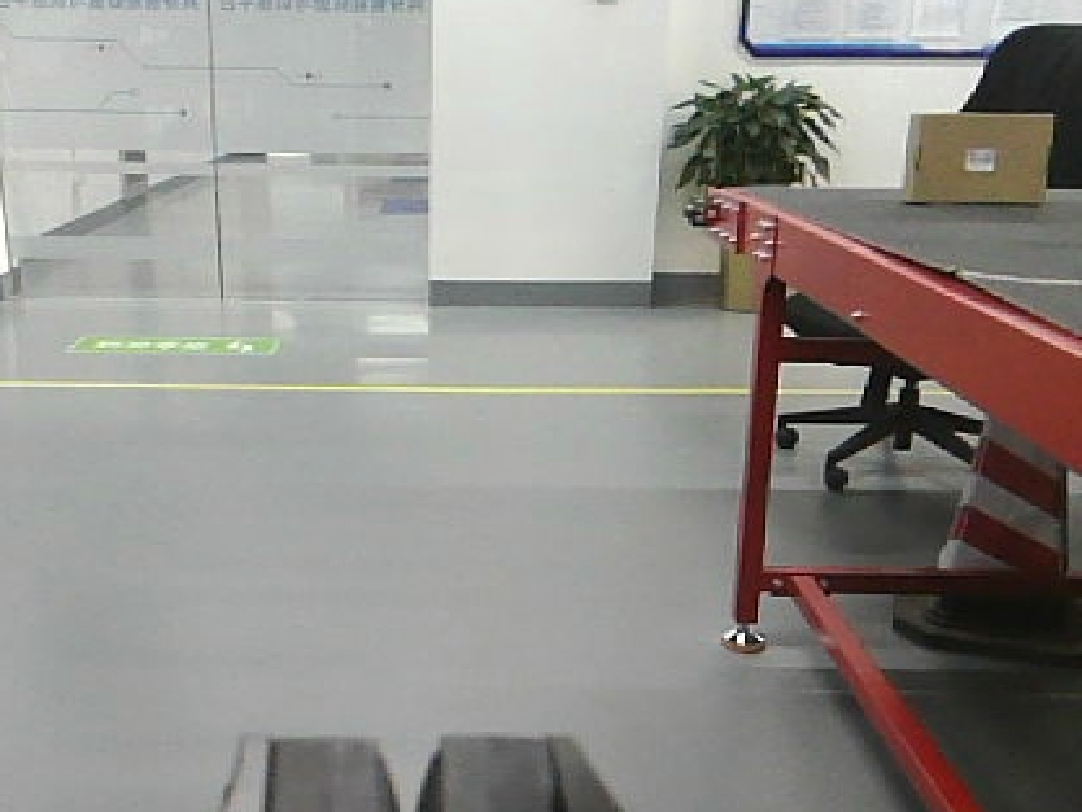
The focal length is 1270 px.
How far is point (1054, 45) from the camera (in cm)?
312.1
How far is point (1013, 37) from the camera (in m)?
3.24
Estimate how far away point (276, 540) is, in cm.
279.6
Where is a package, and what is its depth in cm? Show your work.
Pixel: (969, 159)
Endpoints: (907, 156), (1047, 160)
Apparent size = sqrt((1047 - 907)^2 + (160 - 156)^2) = 140 px
True size: about 24.3 cm
Depth = focal length * true size / apparent size = 1270 * 24.3 / 140 = 220.4 cm
